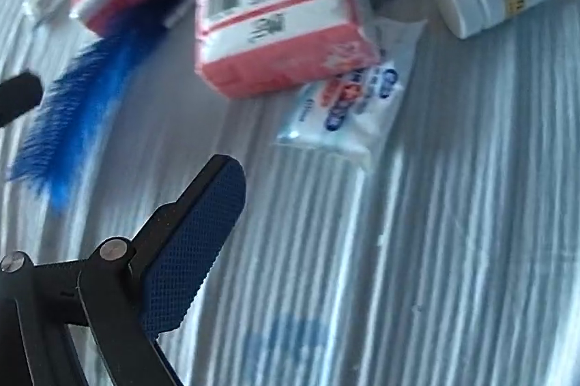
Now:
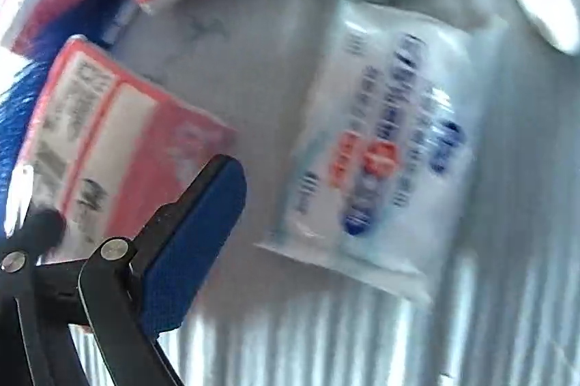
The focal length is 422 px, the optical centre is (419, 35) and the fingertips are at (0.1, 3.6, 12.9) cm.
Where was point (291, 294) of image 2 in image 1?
[288, 173]
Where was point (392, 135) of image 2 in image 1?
[359, 80]
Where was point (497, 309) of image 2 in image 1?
[417, 185]
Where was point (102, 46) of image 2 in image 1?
[163, 29]
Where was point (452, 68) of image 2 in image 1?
[396, 43]
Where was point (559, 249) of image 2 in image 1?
[457, 148]
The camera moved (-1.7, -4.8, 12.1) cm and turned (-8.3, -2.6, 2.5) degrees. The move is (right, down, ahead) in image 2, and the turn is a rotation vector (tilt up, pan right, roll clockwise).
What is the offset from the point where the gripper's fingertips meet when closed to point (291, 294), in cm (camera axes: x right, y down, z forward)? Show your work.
Same point in image 1: (288, 173)
Lens distortion: too large to triangulate
Depth ~ 14.2 cm
Right of the camera ~ -5.2 cm
Down from the camera ~ 10.5 cm
From the fingertips = (right, down, depth) - fingertips = (-5.2, 10.5, 14.2) - (0.1, 3.6, 12.9) = (-5.3, 6.9, 1.3) cm
Would the fingertips close on that exact spot? no
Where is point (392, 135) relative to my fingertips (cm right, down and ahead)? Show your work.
Same point in image 1: (359, 80)
Lens distortion: small
Without the rotation = (359, 80) rotated by (8.3, 2.6, -2.5) degrees = (379, 21)
Shift in y = 21 - 135 = -114 px
Pixels from centre = 21 - 35 = -14 px
Depth = (focal length * move down - pixels from centre * move ahead) / shift = (422 * (-4.8) - (-14) * 12.1) / (-114) = (-2025.6 - (-169.4)) / (-114) = -1856.2 / (-114) = 16.3 cm
Right of the camera = (x - centre x) * depth / focal length = (392 - 419) * 16.3 / 422 = -1.0 cm
Down from the camera = (y - centre y) * depth / focal length = (135 - 35) * 16.3 / 422 = 3.9 cm
From the fingertips = (right, down, depth) - fingertips = (-1.0, 3.9, 16.3) - (0.1, 3.6, 12.9) = (-1.1, 0.3, 3.4) cm
Would the fingertips close on that exact spot? no
